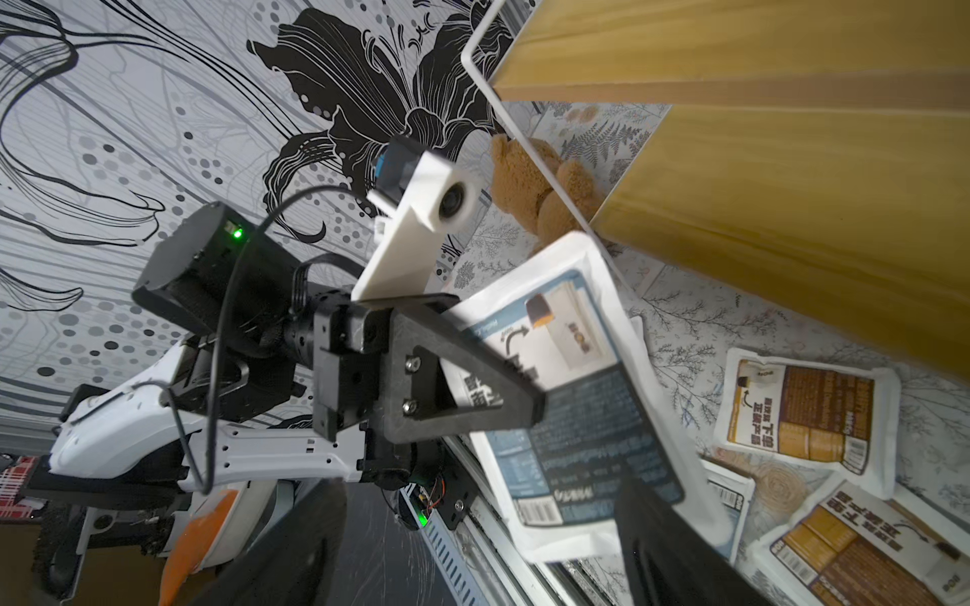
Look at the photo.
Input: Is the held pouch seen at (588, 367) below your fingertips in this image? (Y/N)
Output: N.
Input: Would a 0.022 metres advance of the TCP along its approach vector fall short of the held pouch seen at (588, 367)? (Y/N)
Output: Y.
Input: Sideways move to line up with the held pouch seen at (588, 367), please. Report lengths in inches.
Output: 1.7 inches to the right.
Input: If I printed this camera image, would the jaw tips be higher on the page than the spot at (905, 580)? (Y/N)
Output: Y.
